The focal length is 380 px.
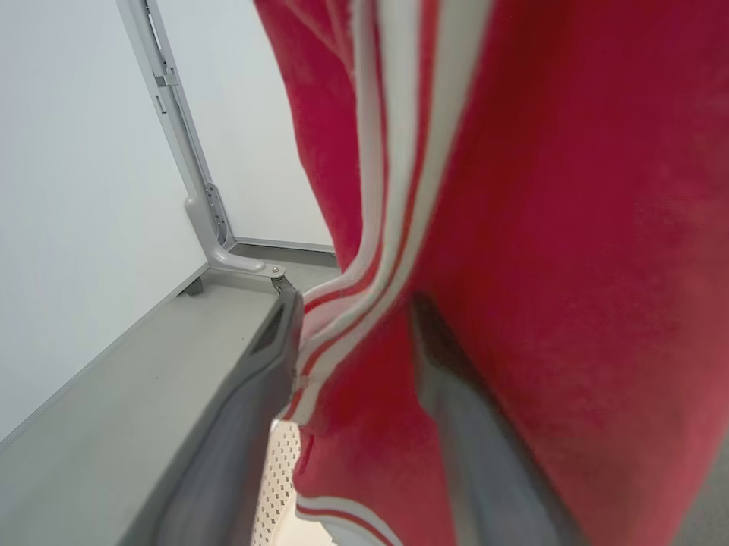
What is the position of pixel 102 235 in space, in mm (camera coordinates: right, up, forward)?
(-477, 68, 645)

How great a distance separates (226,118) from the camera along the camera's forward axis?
2.676 ft

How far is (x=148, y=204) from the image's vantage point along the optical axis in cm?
72.5

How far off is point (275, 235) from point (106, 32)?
53.3 cm

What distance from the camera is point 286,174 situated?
2.795 feet

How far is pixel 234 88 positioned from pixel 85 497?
798mm

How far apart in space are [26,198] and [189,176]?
33.3cm

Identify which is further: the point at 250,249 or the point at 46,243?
the point at 250,249

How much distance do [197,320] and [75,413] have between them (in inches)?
11.78

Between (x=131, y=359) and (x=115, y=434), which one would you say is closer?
(x=115, y=434)

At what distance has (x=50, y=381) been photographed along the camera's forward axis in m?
0.59

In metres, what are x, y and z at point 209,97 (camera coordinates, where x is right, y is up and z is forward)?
(-0.342, 0.388, 0.797)

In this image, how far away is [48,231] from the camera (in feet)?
1.83

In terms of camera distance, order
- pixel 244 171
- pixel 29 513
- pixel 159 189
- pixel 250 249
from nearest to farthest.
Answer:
1. pixel 29 513
2. pixel 159 189
3. pixel 244 171
4. pixel 250 249

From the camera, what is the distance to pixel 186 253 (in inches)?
33.07

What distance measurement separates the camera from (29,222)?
530 millimetres

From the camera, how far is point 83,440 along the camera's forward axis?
63.1 centimetres

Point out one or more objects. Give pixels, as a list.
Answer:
- red white-striped clothing (576, 228)
- cream perforated basket (280, 470)
